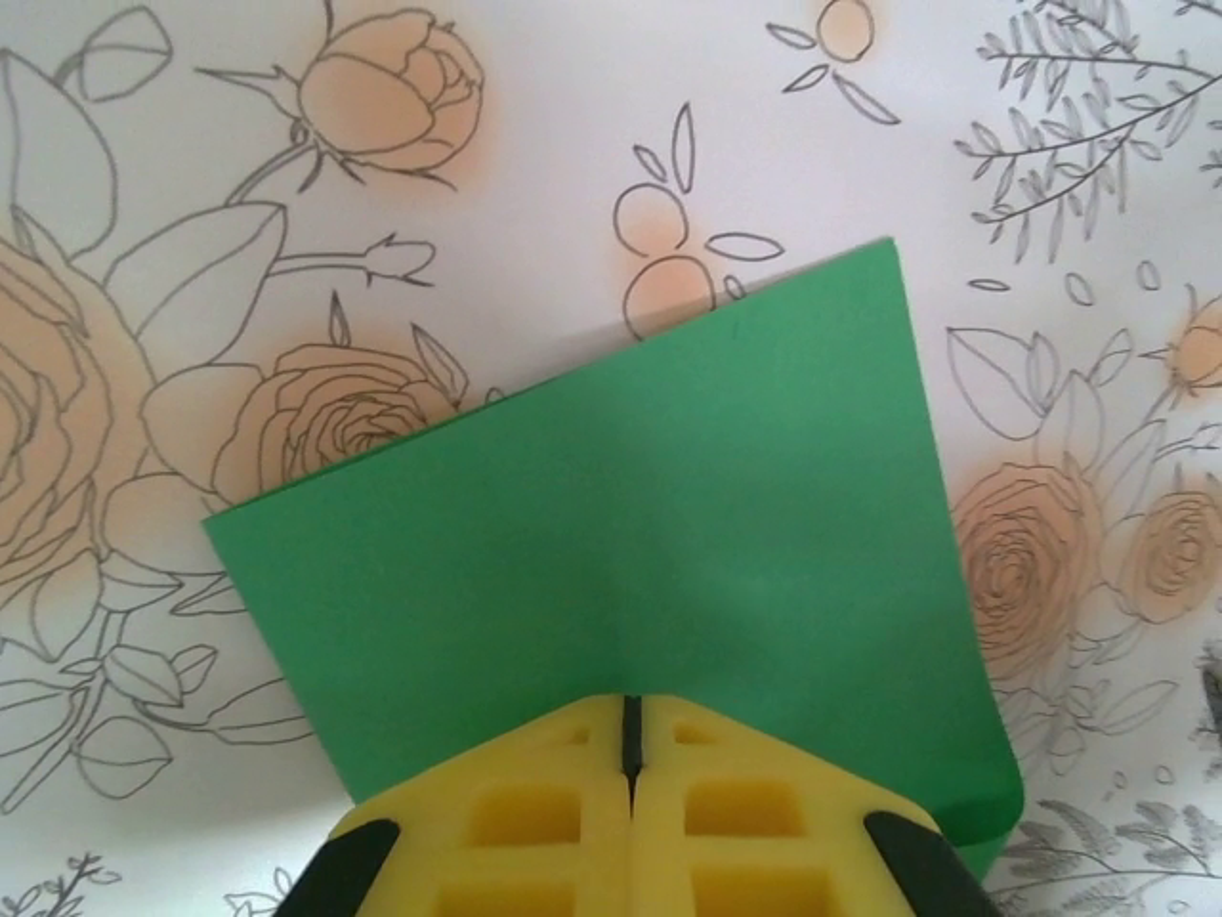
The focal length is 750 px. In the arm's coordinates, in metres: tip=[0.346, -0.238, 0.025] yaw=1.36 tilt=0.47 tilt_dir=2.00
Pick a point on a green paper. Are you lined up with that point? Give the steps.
Green paper: at (701, 516)
Spot straight below the gripper: (607, 701)
Error right in the image ~ 0.013 m
Error up in the image ~ 0.024 m
Image right, in the arm's axes = (cos(yaw), sin(yaw)) = (cos(1.36), sin(1.36)) = (0.209, 0.978)
Image up, in the arm's axes = (-sin(yaw), cos(yaw)) = (-0.978, 0.209)
Move = error right * image right + error up * image up = 0.013 * (0.209, 0.978) + 0.024 * (-0.978, 0.209) = (-0.021, 0.018) m
Goal = tip + move = (0.346, -0.238) + (-0.021, 0.018) = (0.325, -0.220) m
Length of the move = sqrt((-0.021)**2 + 0.018**2) = 0.028 m
Lined up (within 0.02 m)? 0.028 >= 0.02, so no
